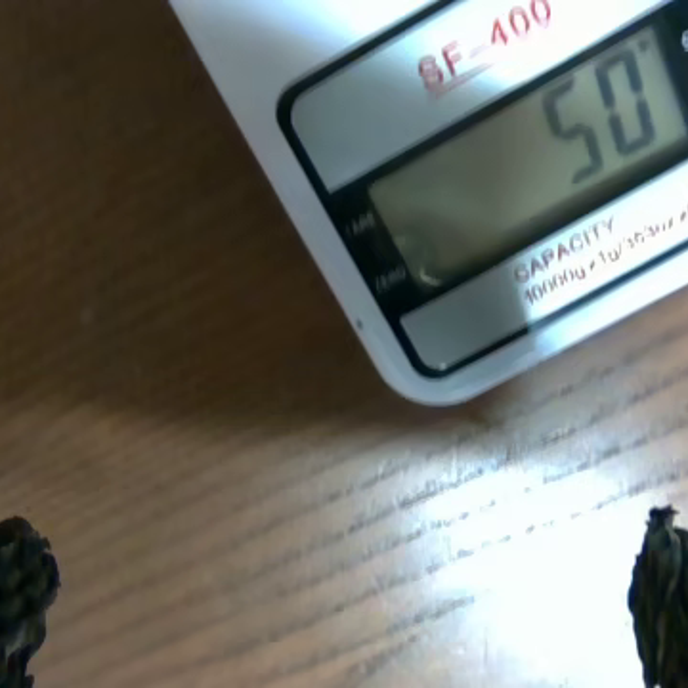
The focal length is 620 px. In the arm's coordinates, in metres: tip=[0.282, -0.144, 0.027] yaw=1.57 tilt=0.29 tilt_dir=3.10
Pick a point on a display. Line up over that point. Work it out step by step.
Display: pixel (541, 161)
Going straight down, the gripper lands at: (338, 472)
Gap right in the picture: about 0.033 m
Gap up in the picture: about 0.062 m
Picture right, in the arm's axes = (cos(yaw), sin(yaw)) = (cos(1.57), sin(1.57)) = (0.001, 1.000)
Picture up, in the arm's axes = (-sin(yaw), cos(yaw)) = (-1.000, 0.001)
Move = gap right * picture right + gap up * picture up = 0.033 * (0.001, 1.000) + 0.062 * (-1.000, 0.001) = (-0.062, 0.033) m
Target = tip + move = (0.282, -0.144) + (-0.062, 0.033) = (0.220, -0.111) m
Distance to move = sqrt((-0.062)^2 + 0.033^2) = 0.070 m
Lined up already (within 0.02 m)? 0.070 >= 0.02, so no
